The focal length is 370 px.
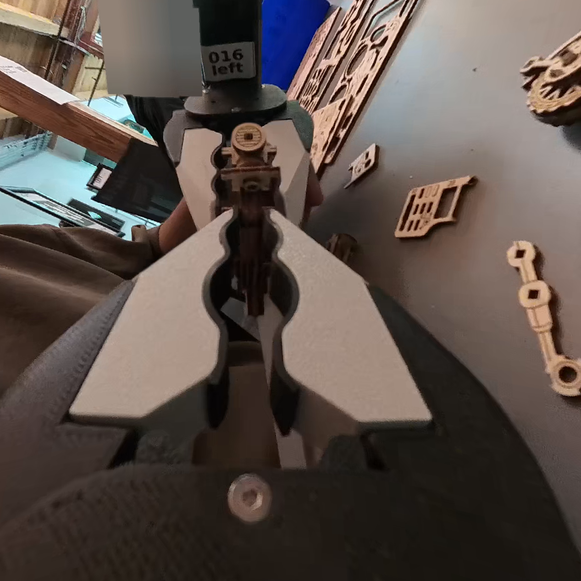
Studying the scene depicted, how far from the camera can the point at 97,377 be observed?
7.0cm

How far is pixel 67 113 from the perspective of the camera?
1.67m

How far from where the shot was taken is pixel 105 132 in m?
1.75

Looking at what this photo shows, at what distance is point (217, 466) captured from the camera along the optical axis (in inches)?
9.76

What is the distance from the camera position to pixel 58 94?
171.5cm

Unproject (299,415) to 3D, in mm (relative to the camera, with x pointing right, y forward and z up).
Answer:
(1, 77, -24)

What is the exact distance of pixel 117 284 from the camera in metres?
0.36

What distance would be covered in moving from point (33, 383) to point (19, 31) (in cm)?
629.7

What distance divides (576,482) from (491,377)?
0.03 metres

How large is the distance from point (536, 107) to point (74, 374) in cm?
16.3

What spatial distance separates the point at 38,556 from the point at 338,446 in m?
0.04

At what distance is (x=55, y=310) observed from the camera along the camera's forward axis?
0.28 m

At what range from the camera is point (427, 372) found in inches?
3.06

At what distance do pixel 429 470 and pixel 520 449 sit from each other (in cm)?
1.7

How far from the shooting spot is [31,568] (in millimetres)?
45

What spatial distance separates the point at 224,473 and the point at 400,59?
0.32 meters

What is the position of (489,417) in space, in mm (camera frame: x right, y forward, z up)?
(34, 72, -21)

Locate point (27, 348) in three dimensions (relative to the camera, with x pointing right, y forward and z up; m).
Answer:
(-0.188, 0.251, -0.040)
